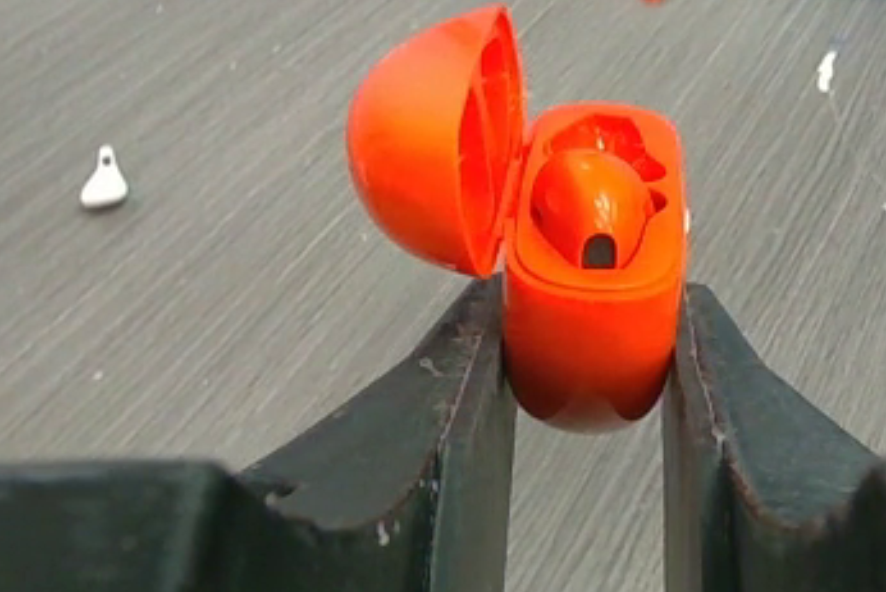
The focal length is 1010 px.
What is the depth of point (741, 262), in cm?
39.2
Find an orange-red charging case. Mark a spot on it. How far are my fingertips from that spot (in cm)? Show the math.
Where the fingertips would meet: at (579, 300), depth ≈ 14.9 cm
Orange-red charging case: at (574, 196), depth ≈ 10.8 cm
Forward = object depth - fingertip depth = 10.8 - 14.9 = -4.1 cm
Right of the fingertips ≈ 0.0 cm
Down from the fingertips ≈ -1.6 cm
Straight-line distance = sqrt(forward^2 + right^2 + down^2) = sqrt((-4.1)^2 + 0.0^2 + (-1.6)^2) = 4.4 cm
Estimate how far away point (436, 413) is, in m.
0.094
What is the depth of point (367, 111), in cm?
10.9
